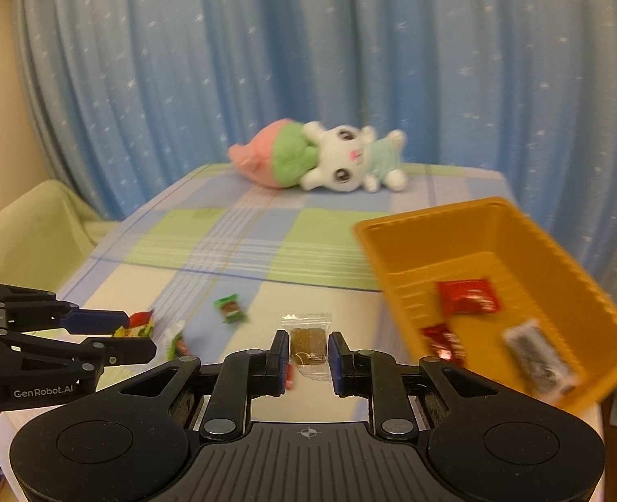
How far back from the lens is the brown candy at [308, 342] in cm?
Answer: 12.8
Camera distance of the blue curtain at [350, 66] in cm?
Answer: 58.7
I'm wondering how far pixel [474, 76] is from the blue curtain at [350, 66]. Use cm.
Answer: 27.7
Tell me whether pixel [166, 404] is closer to the camera than pixel [266, 101]. Write 1 for yes and 0 for no.
Answer: 1
Estimate depth: pixel [124, 198]. Use cm.
Answer: 113.0
Can you tell how far pixel [346, 494] is from the camera in cm?
Answer: 3.8
Given pixel [449, 290] and pixel [474, 76], return the one closer to the camera.
Answer: pixel [449, 290]
how far the brown candy at [308, 342] from pixel [166, 404]
Use cm.
Answer: 7.7
